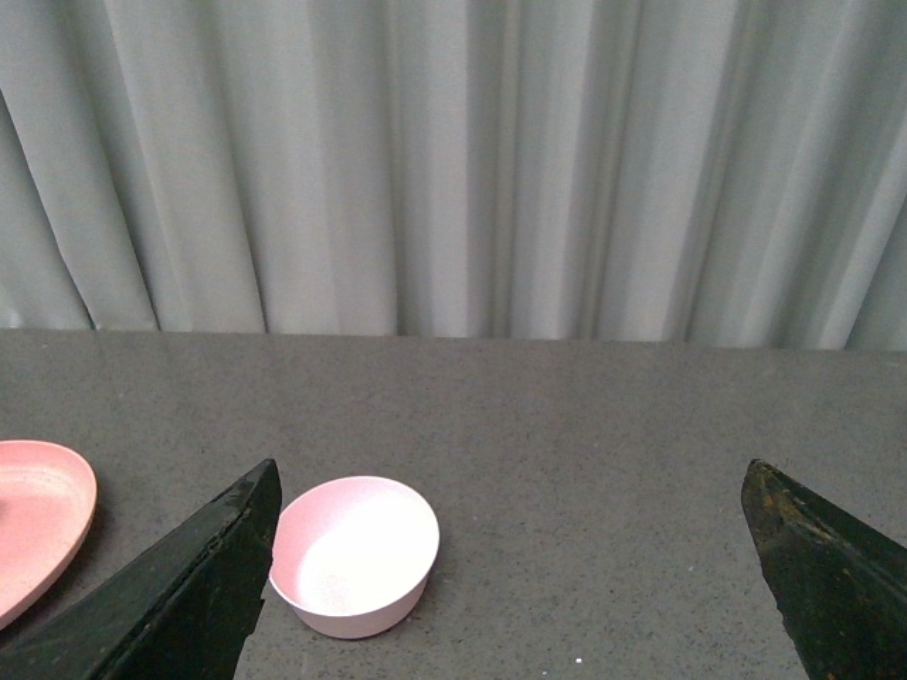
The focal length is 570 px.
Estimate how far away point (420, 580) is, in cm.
37.7
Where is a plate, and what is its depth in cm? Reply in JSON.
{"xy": [48, 488], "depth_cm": 49.3}
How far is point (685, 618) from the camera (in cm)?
39.1
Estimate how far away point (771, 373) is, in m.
0.666
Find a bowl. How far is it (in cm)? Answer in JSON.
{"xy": [357, 539], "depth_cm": 44.7}
